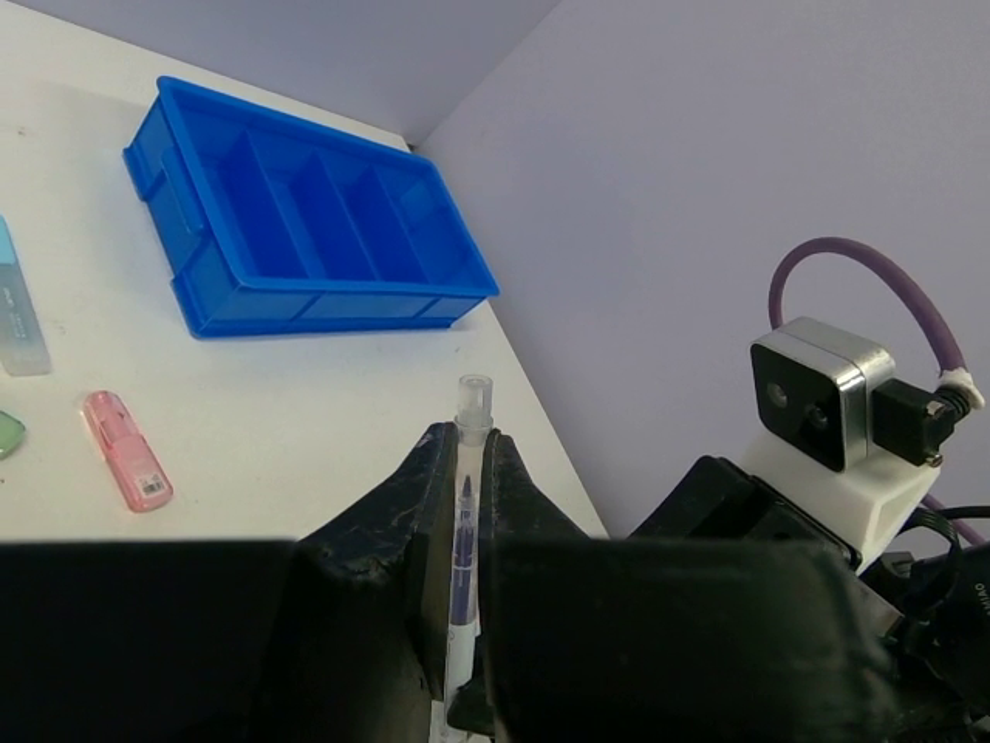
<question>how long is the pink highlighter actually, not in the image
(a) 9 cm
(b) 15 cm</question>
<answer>a</answer>
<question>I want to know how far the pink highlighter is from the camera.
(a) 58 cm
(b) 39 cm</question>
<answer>b</answer>
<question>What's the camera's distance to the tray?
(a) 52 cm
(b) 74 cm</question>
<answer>a</answer>
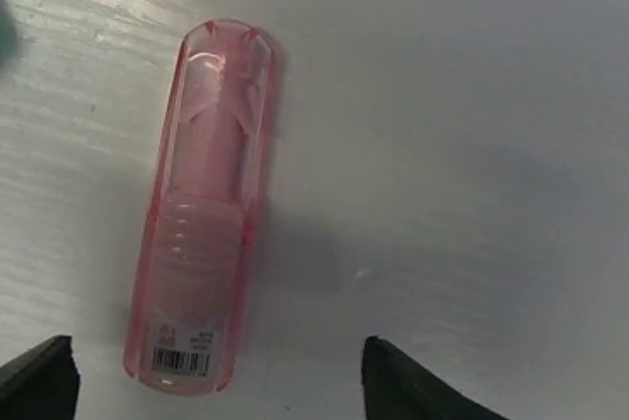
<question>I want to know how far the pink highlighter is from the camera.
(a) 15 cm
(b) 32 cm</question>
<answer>a</answer>
